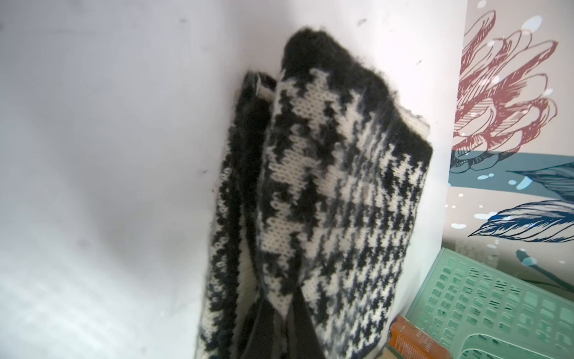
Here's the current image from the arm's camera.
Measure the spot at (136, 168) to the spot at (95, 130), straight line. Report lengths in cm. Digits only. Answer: 1.8
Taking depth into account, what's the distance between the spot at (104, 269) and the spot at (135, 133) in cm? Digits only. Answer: 5.6
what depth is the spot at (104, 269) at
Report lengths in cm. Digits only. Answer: 8.5
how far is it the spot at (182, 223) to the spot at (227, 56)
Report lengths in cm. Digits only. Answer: 8.0
